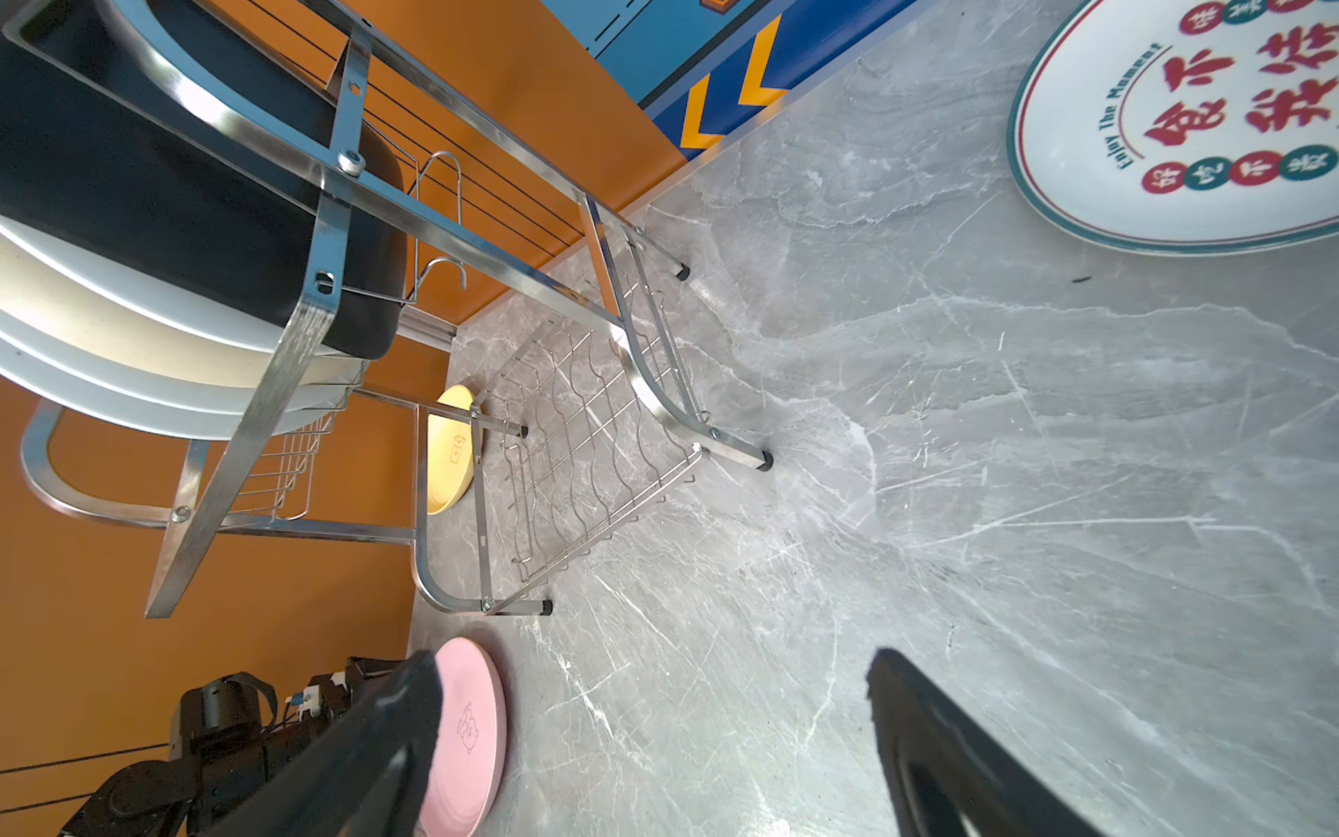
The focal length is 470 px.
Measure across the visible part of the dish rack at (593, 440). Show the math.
True size ~ 38.8 cm
Edges: (396, 44), (396, 543)
Apparent size = 543 - 44 = 499 px
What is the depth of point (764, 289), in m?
0.45
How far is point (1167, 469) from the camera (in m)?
0.24
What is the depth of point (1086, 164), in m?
0.29
